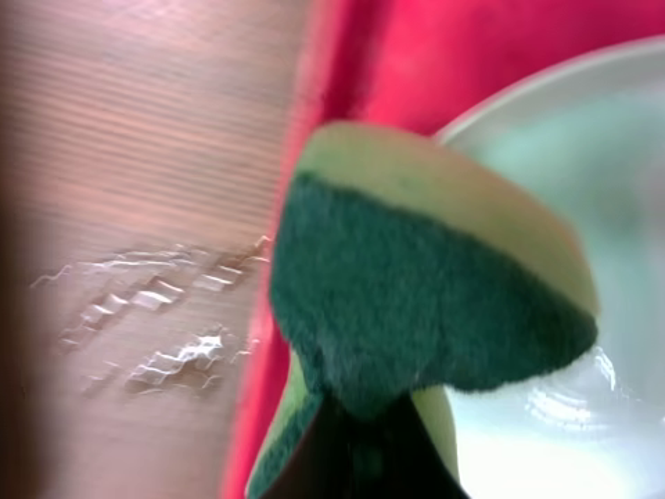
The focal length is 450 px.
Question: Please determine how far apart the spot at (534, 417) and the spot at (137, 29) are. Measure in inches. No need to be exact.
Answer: 7

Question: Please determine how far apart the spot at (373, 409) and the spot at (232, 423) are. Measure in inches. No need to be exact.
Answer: 4

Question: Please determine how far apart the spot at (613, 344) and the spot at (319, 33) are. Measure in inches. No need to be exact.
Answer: 5

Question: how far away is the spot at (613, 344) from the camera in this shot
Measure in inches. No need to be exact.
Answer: 5

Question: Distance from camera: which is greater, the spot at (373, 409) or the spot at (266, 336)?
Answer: spot at (266, 336)

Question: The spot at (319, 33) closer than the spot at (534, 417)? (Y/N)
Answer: Y.

